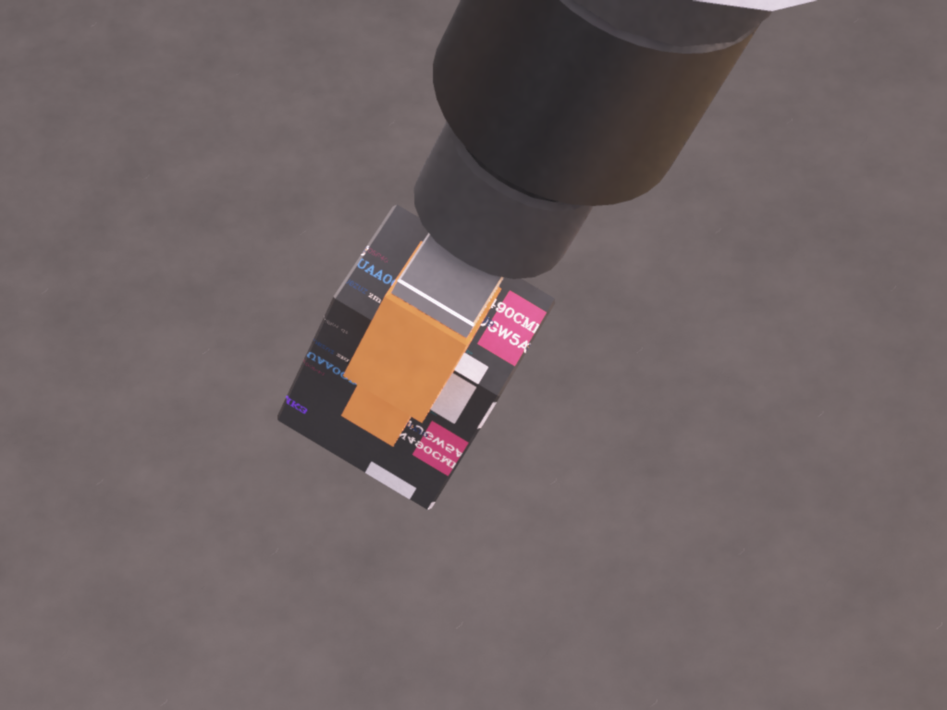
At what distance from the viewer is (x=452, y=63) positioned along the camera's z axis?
2.072ft

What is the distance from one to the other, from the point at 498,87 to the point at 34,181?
1.721 m

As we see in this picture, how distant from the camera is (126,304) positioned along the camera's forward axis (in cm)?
218.1

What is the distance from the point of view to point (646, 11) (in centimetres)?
58.3

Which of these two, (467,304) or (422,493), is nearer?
(467,304)

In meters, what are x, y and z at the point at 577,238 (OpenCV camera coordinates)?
(0.089, -0.099, 2.227)

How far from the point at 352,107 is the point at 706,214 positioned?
0.342 metres

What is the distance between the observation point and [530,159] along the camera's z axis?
0.625 m

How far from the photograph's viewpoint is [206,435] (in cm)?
207.6

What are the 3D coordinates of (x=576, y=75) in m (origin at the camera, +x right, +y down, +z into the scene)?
(0.024, -0.065, 0.602)

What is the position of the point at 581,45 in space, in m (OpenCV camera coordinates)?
(0.025, -0.071, 0.596)

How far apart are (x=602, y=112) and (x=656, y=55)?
0.022 metres

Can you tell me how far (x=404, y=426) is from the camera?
705 millimetres

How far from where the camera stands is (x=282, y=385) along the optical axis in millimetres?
2113

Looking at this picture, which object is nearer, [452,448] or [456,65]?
[456,65]

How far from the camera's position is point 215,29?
243.4 cm

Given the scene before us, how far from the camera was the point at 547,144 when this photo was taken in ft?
2.035

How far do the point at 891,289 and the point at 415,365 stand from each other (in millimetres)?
1556

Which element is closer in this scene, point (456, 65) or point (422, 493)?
point (456, 65)

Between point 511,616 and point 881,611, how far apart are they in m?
0.275

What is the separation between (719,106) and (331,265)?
1.297 feet
